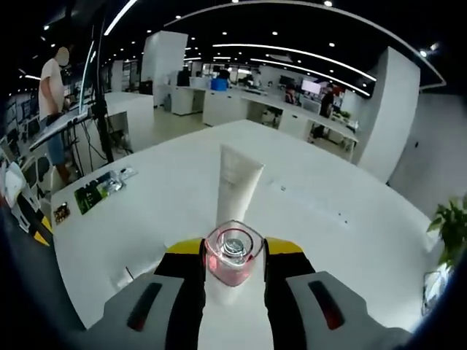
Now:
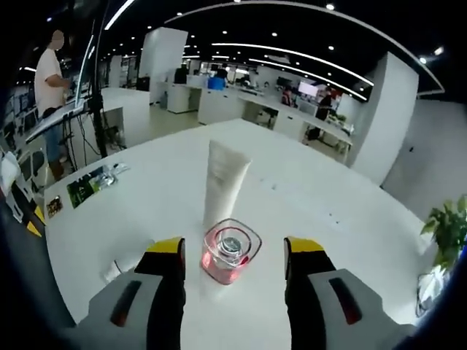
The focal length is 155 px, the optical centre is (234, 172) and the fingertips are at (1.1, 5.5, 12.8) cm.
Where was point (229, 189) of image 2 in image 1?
[241, 194]
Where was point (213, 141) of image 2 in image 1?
[223, 146]
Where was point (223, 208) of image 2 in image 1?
[236, 212]
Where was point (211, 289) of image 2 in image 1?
[221, 291]
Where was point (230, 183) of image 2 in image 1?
[242, 187]
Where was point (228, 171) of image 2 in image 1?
[240, 176]
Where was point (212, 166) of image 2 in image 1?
[224, 172]
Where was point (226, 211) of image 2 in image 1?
[239, 215]
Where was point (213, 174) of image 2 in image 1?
[225, 179]
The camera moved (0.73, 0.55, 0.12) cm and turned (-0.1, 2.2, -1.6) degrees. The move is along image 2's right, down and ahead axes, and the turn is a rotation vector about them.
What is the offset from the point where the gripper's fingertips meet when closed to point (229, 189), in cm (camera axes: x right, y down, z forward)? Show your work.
In image 1: (241, 194)
Lens distortion: small
Without the rotation = (241, 194) rotated by (0.1, -2.2, 1.6) degrees = (234, 194)
Disparity in x = 234 - 229 = 5 px, too small to triangulate
Depth by eye ~ 19.6 cm
Right of the camera ~ -0.7 cm
Down from the camera ~ 2.3 cm
From the fingertips = (right, down, depth) - fingertips = (-0.7, 2.3, 19.6) - (1.1, 5.5, 12.8) = (-1.8, -3.2, 6.8) cm
Is that point where the fingertips would close? no
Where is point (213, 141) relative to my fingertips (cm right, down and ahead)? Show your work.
In image 1: (223, 146)
Lens distortion: small
Without the rotation = (223, 146) rotated by (0.1, -2.2, 1.6) degrees = (218, 145)
Disparity in x = 218 - 213 = 5 px, too small to triangulate
Depth by eye ~ 18.8 cm
Right of the camera = (x - centre x) * depth / focal length = (213 - 234) * 18.8 / 155 = -2.5 cm
Down from the camera = (y - centre y) * depth / focal length = (141 - 172) * 18.8 / 155 = -3.8 cm
From the fingertips = (right, down, depth) - fingertips = (-2.5, -3.8, 18.8) - (1.1, 5.5, 12.8) = (-3.6, -9.3, 6.0) cm
Is that point where the fingertips would close? no
